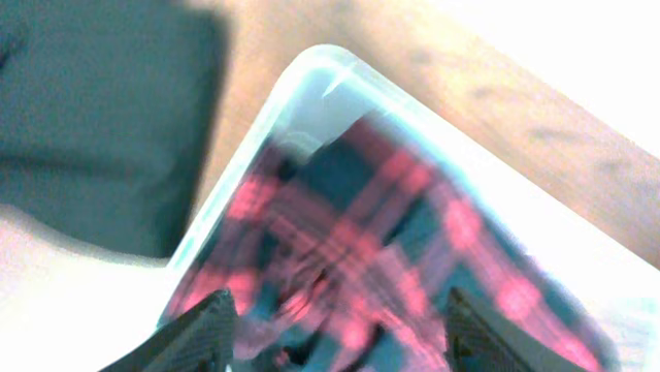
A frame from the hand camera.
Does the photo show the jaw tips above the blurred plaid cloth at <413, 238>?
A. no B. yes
A

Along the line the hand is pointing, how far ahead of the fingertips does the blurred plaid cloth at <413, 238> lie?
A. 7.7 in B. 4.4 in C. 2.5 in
B

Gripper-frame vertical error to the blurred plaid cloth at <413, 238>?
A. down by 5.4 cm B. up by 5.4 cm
A

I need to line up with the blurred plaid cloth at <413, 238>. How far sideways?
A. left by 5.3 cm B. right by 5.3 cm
B

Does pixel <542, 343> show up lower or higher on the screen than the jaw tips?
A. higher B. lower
B

